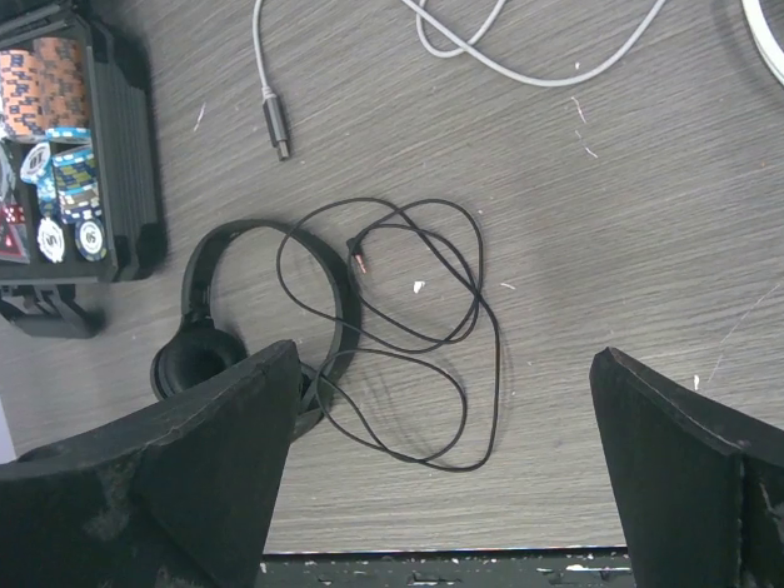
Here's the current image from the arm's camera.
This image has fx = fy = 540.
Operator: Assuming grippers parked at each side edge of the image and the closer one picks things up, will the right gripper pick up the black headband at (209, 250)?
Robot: no
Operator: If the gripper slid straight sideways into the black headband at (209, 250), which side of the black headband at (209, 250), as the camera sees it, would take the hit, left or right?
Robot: right
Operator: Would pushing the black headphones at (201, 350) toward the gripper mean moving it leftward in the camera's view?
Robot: no
